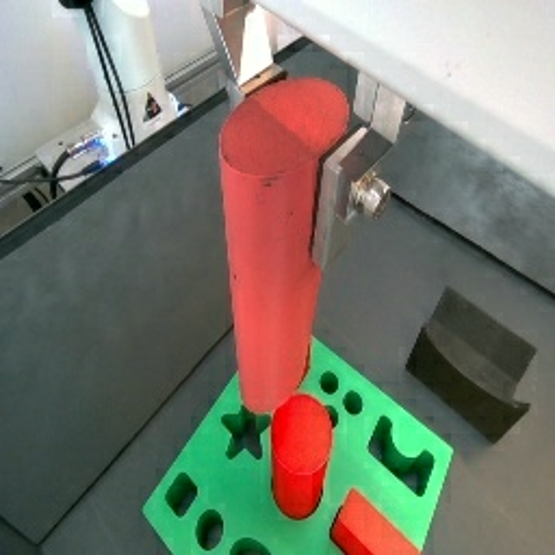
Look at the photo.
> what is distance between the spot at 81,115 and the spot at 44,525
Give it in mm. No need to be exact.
The distance of the spot at 81,115 from the spot at 44,525 is about 742mm.
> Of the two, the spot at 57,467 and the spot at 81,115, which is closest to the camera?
Of the spot at 81,115 and the spot at 57,467, the one nearer the lens is the spot at 57,467.
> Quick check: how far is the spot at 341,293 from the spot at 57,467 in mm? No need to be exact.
The spot at 57,467 lies at a distance from the spot at 341,293 of about 400mm.
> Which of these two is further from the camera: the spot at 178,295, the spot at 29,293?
Between the spot at 178,295 and the spot at 29,293, the more distant from the lens is the spot at 178,295.
